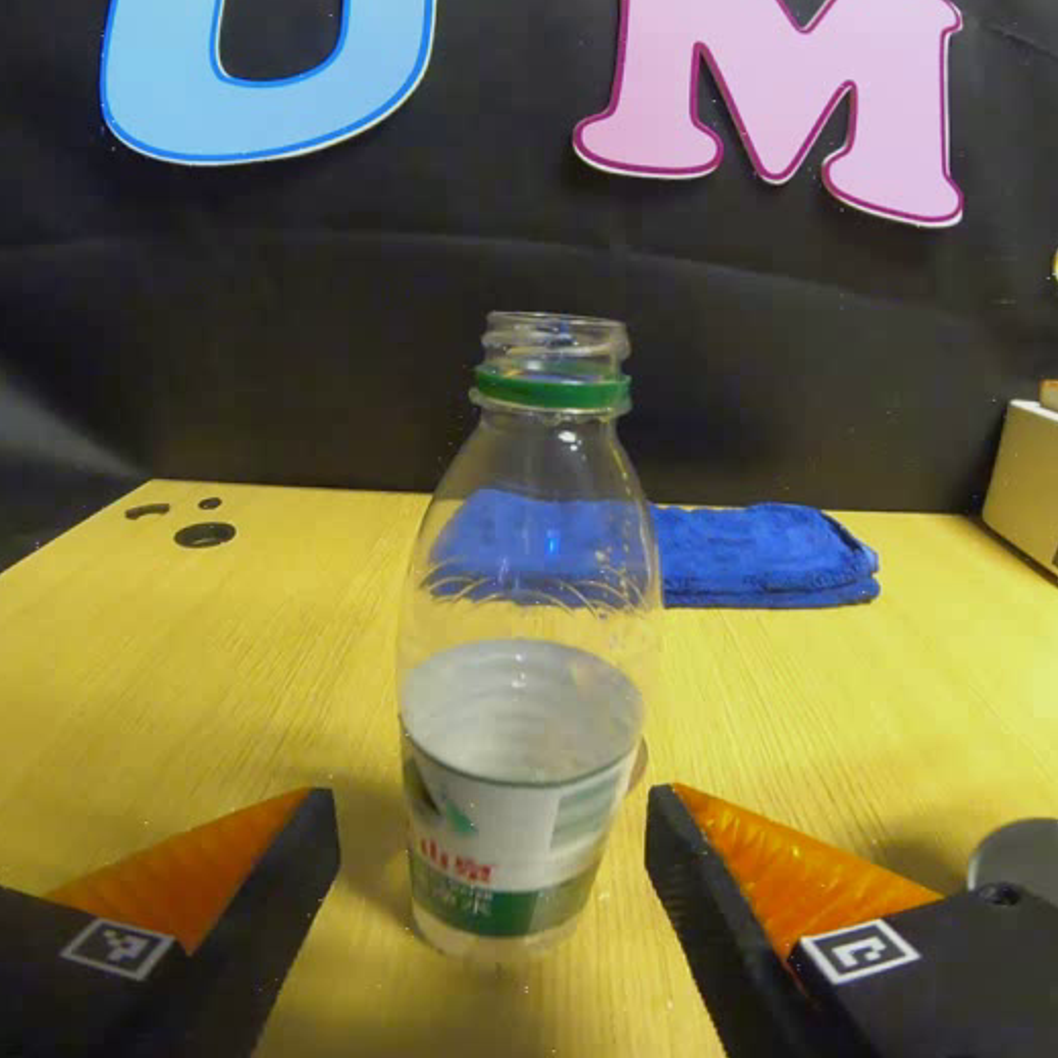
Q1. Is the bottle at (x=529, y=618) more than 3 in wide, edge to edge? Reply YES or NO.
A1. NO

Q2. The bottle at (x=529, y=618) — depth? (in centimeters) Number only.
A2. 13.0

